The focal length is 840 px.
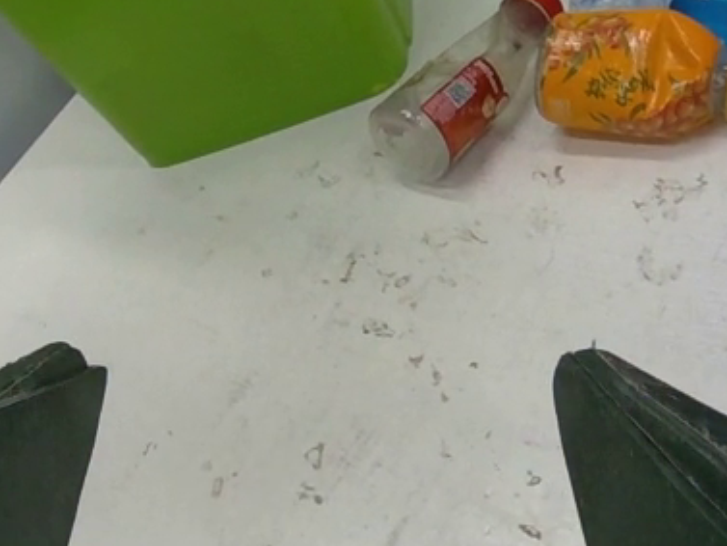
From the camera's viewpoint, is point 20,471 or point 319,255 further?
point 319,255

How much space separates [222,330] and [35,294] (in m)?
0.197

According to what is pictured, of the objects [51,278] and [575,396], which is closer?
[575,396]

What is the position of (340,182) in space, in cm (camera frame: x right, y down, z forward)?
(-1.6, -6.1, 56.0)

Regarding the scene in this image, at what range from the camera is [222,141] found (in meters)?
0.634

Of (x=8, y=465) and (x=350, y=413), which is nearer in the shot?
(x=8, y=465)

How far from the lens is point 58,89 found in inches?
32.80

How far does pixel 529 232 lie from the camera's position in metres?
0.466

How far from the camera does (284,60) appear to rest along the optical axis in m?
0.573

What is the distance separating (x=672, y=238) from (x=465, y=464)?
0.508ft

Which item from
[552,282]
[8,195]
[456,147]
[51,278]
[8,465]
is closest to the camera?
[8,465]

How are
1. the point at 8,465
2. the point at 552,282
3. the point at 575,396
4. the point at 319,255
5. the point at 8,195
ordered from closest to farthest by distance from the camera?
the point at 8,465
the point at 575,396
the point at 552,282
the point at 319,255
the point at 8,195

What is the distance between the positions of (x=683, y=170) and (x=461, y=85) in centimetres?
13.1

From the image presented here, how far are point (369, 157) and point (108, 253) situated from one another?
0.702ft

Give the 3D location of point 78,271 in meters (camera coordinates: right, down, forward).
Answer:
(-0.217, -0.002, 0.629)

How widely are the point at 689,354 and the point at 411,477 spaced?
5.59 inches

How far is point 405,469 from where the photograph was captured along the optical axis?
1.355ft

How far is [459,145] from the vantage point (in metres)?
0.489

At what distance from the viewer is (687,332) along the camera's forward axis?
1.291 feet

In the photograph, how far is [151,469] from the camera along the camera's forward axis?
18.95 inches

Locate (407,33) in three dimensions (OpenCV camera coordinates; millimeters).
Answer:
(32, -175, 613)

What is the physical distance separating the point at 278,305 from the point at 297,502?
0.132 meters

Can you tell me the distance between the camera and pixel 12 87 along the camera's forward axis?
796 mm
